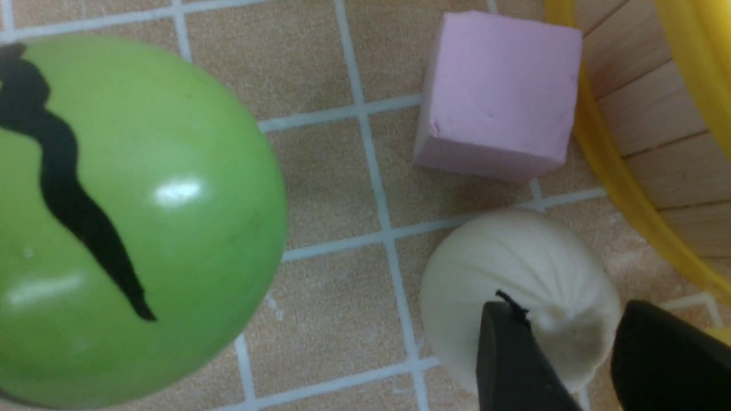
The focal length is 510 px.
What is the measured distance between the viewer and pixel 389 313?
0.155 meters

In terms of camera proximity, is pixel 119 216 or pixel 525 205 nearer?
pixel 119 216

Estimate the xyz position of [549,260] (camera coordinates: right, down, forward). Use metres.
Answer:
(0.043, 0.012, 0.123)

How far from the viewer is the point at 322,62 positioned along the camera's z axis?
0.529 ft

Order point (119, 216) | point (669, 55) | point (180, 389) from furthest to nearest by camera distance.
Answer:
point (180, 389) → point (669, 55) → point (119, 216)

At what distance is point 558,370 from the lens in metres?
0.117

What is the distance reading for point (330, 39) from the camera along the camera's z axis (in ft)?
0.532

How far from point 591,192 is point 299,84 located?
98mm

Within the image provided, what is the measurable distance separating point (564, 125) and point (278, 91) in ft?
0.273

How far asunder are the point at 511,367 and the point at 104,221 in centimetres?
7.1

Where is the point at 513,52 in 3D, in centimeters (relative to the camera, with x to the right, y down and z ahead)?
(3.6, -4.0, 13.0)

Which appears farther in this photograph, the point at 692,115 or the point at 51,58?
the point at 692,115

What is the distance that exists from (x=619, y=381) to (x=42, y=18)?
7.17 inches

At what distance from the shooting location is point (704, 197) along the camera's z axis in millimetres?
130

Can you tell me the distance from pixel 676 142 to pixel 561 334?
0.056 metres

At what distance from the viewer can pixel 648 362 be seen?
0.101 metres

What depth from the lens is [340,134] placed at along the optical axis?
0.523ft

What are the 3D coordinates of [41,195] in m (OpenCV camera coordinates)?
(-0.050, -0.003, 0.079)

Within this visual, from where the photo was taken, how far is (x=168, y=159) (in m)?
0.088

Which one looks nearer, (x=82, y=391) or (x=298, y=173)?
(x=82, y=391)

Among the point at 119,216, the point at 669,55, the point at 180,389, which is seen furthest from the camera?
the point at 180,389

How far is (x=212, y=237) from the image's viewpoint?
91mm
